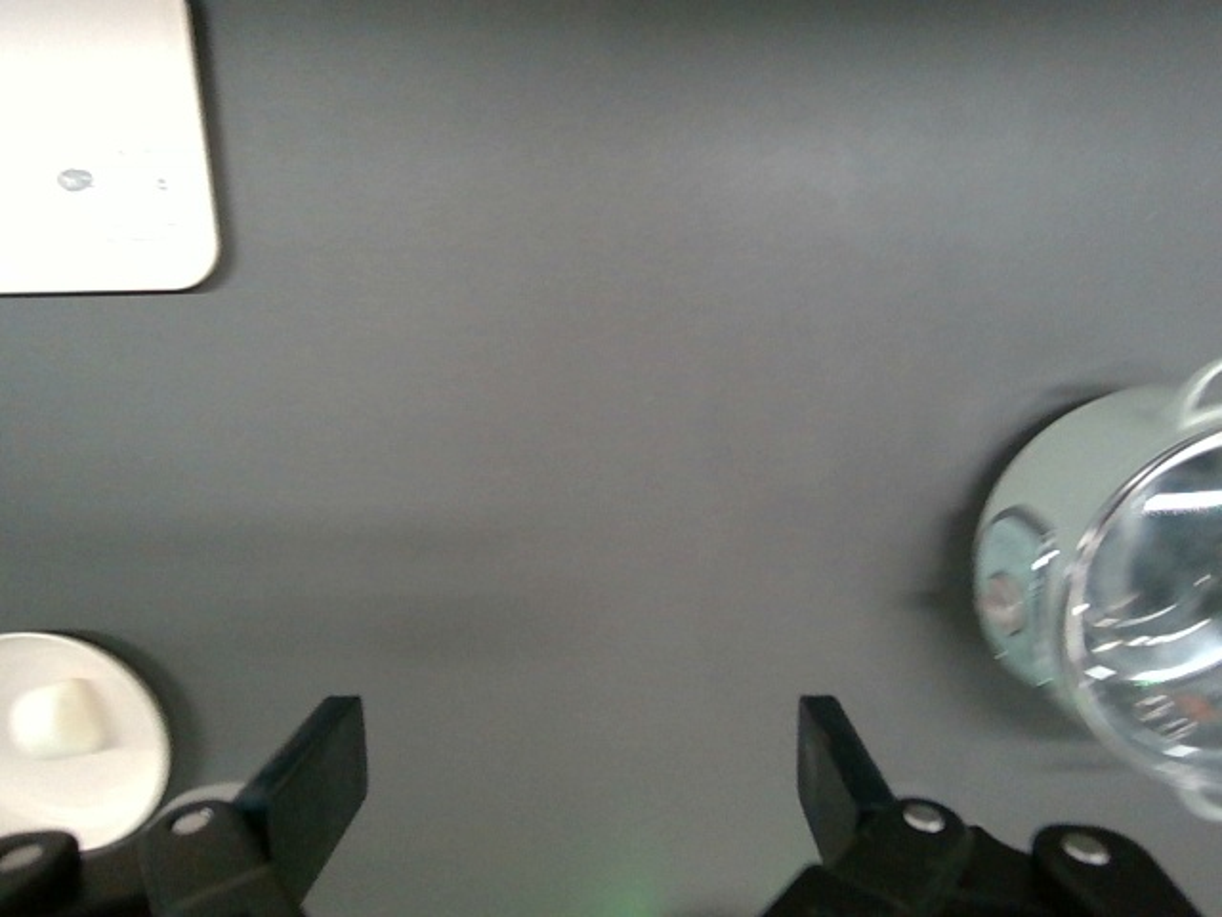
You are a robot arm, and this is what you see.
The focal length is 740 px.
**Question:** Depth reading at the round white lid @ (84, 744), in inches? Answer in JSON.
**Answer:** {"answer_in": 24}

